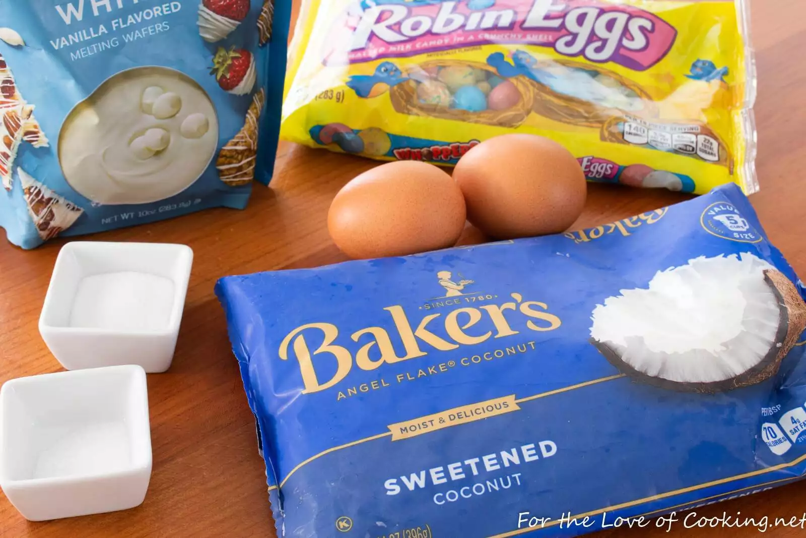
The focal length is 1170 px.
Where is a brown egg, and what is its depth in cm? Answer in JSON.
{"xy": [397, 211], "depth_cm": 47.9}
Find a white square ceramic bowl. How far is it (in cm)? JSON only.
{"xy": [114, 318], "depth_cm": 46.5}
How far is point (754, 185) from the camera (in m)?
0.560
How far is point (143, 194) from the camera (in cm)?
52.1
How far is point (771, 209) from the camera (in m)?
0.557
